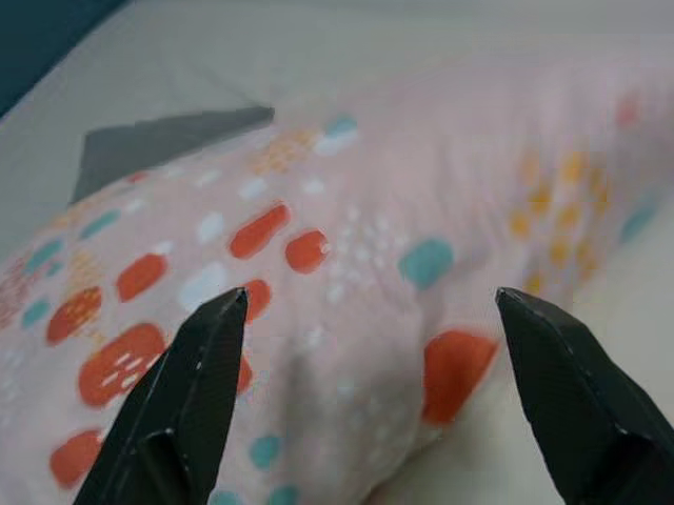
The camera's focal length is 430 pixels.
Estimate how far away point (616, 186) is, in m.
0.290
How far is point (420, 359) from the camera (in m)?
0.216
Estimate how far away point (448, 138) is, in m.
0.265
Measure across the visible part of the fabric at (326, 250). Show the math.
Actual size ≈ 23.8 cm
Endpoints: (285, 125), (398, 467)
Apparent size = sqrt((398 - 285)^2 + (467 - 125)^2) = 360 px
